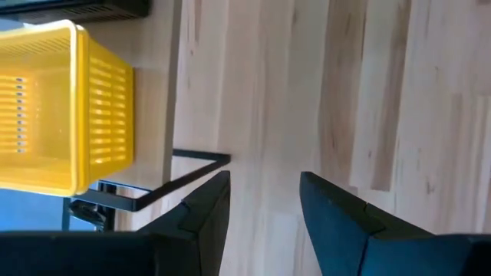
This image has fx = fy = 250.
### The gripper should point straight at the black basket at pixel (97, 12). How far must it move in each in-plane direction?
left by 13.6 centimeters, up by 8.6 centimeters

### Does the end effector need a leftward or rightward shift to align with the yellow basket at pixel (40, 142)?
left

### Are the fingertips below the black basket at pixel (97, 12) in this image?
yes

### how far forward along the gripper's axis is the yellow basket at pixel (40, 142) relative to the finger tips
14.2 centimeters

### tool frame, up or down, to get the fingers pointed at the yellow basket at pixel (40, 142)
down

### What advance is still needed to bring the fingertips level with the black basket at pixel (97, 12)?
13.3 centimeters

